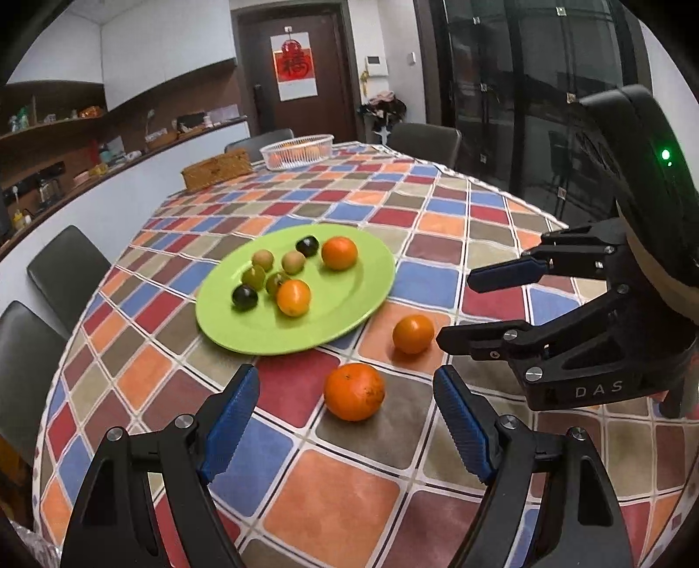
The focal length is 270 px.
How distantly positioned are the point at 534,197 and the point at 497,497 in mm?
1592

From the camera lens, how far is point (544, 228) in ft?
1.148

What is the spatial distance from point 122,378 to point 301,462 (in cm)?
22.9

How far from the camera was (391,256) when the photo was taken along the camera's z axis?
28.2 cm

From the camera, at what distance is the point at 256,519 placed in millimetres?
119

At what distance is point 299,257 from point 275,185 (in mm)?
434

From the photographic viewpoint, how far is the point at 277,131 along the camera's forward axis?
3.747ft

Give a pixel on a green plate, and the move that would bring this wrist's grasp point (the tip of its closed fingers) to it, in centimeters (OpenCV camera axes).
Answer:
[341, 323], offset (-0.4, -1.3, 8.9)

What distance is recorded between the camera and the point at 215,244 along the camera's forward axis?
1.358ft

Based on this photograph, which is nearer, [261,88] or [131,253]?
[131,253]

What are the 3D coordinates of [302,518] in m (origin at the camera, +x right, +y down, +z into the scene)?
(-0.027, 0.134, 0.121)

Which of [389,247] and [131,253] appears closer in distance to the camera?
[389,247]

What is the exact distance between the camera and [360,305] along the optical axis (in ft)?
0.771

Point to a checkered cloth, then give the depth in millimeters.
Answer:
(331, 502), 129 millimeters

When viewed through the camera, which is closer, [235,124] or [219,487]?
[219,487]

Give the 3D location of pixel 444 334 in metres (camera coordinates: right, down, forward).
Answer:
(0.053, 0.020, 0.138)

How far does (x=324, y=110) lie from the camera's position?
1.990 m

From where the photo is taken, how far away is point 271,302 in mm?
273

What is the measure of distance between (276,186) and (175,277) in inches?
15.05
